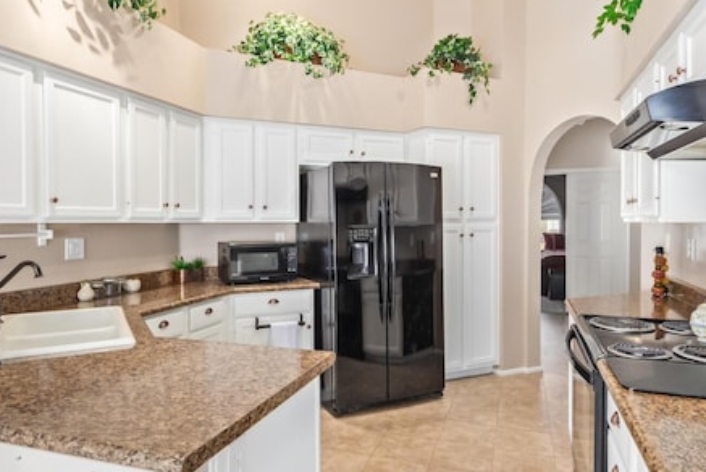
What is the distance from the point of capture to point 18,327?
2.27 m

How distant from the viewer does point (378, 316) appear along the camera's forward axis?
3683mm

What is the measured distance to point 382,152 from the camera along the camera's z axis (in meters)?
4.34

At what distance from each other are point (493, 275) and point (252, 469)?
3485 mm

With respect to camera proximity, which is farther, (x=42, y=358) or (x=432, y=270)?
(x=432, y=270)

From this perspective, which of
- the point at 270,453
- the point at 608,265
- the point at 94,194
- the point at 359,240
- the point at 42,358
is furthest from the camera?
the point at 608,265

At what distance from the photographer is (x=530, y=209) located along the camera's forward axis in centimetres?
455

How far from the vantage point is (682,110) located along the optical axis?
155 centimetres

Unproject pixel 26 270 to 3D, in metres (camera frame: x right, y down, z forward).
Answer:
(-1.76, 0.19, 2.69)

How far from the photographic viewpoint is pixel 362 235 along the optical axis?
364 centimetres

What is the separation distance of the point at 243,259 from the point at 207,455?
2.81 m

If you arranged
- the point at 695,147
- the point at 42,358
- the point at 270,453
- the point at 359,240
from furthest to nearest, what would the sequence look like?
the point at 359,240, the point at 695,147, the point at 42,358, the point at 270,453

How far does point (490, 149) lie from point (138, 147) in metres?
2.85

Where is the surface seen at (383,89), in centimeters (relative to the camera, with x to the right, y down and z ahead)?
(25, -123, 424)

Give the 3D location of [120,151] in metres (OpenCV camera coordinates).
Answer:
(-1.36, -0.49, 2.91)

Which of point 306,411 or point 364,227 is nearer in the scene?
point 306,411

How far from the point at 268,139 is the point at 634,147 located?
2.55 m

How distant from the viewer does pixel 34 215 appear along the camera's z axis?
2345 millimetres

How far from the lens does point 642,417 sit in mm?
1221

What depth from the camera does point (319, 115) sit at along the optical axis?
4012 millimetres

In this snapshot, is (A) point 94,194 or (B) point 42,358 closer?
(B) point 42,358

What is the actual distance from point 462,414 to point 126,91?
308cm

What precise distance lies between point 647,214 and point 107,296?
307 centimetres
